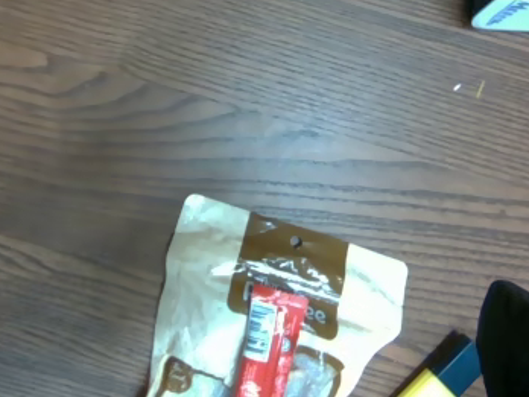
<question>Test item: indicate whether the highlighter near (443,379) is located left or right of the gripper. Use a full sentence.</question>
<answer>Aligning the TCP with the highlighter near (443,379) requires a shift to the right.</answer>
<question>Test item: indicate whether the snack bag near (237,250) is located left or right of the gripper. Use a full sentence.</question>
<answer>Aligning the TCP with the snack bag near (237,250) requires a shift to the right.</answer>
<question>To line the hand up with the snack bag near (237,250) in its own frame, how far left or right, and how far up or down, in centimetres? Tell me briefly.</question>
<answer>Move the gripper 1.9 centimetres right and 13.2 centimetres down.</answer>
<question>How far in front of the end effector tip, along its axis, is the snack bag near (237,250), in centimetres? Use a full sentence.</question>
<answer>The gripper's remaining advance to be level with the snack bag near (237,250) is 18.1 centimetres.</answer>
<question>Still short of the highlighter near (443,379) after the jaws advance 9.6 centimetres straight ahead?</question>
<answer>Yep</answer>
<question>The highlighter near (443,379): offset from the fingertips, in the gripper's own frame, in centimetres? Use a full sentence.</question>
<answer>It's 15.0 centimetres right, 20.5 centimetres down and 14.2 centimetres forward in the gripper's frame.</answer>
